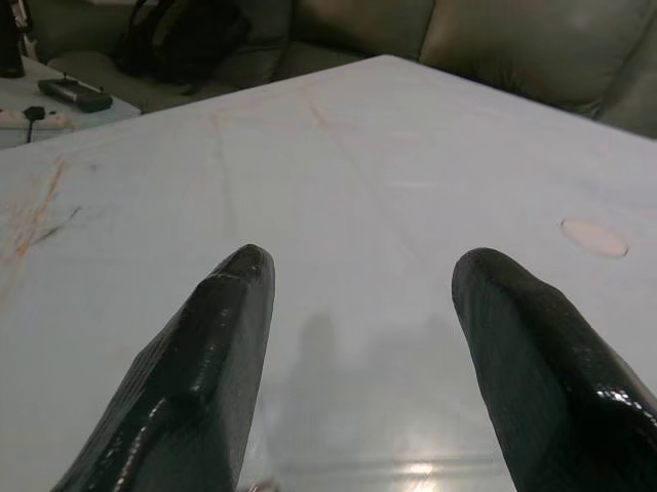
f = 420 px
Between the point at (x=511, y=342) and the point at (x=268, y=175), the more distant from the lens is the point at (x=268, y=175).
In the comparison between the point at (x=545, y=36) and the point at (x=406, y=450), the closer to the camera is the point at (x=406, y=450).
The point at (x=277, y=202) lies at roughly 12 in from the camera.
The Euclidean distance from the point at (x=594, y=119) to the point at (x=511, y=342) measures 47 in.
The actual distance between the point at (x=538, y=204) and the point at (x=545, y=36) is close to 34 in.
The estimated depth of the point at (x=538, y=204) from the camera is 14 in.
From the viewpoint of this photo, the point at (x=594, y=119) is 40 in away.
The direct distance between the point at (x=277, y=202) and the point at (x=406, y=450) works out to 7 in.
